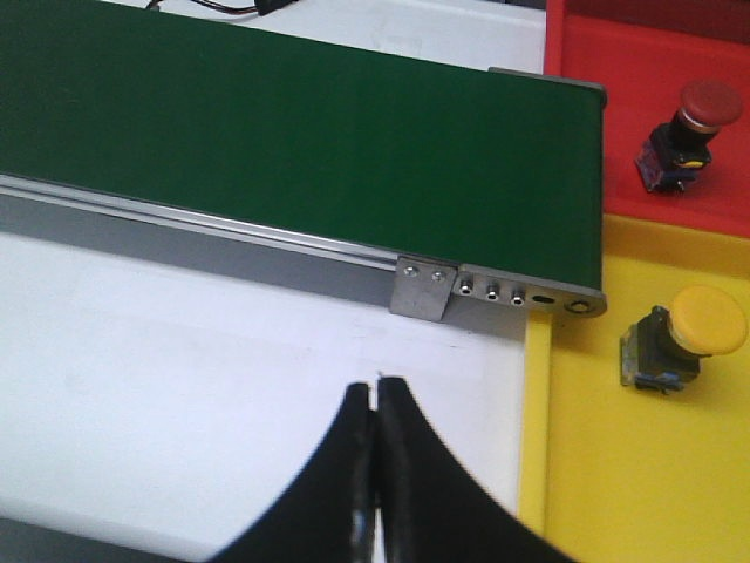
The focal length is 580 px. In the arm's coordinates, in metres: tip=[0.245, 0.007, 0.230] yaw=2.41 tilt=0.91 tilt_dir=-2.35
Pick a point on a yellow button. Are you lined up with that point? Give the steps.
Yellow button: at (709, 323)
Where the gripper would land, going straight down: (363, 549)
Offset right in the picture ≈ 0.174 m
Offset up in the picture ≈ 0.094 m
Picture right, in the arm's axes = (cos(yaw), sin(yaw)) = (cos(2.41), sin(2.41)) = (-0.744, 0.668)
Picture up, in the arm's axes = (-sin(yaw), cos(yaw)) = (-0.668, -0.744)
Move = offset right × picture right + offset up × picture up = 0.174 × (-0.744, 0.668) + 0.094 × (-0.668, -0.744) = (-0.192, 0.046) m
New position = tip + move = (0.245, 0.007) + (-0.192, 0.046) = (0.053, 0.053) m
Distance to move = √((-0.192)² + 0.046²) = 0.197 m
Lined up (within 0.02 m)? 0.197 ≥ 0.02, so no
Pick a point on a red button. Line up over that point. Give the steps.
Red button: at (711, 102)
Where the gripper would land, going straight down: (363, 549)
Offset right in the picture ≈ 0.220 m
Offset up in the picture ≈ 0.244 m
Picture right, in the arm's axes = (cos(yaw), sin(yaw)) = (cos(2.41), sin(2.41)) = (-0.744, 0.668)
Picture up, in the arm's axes = (-sin(yaw), cos(yaw)) = (-0.668, -0.744)
Move = offset right × picture right + offset up × picture up = 0.220 × (-0.744, 0.668) + 0.244 × (-0.668, -0.744) = (-0.327, -0.035) m
New position = tip + move = (0.245, 0.007) + (-0.327, -0.035) = (-0.082, -0.028) m
Distance to move = √((-0.327)² + (-0.035)²) = 0.329 m
Already lined up (within 0.02 m)? 0.329 ≥ 0.02, so no
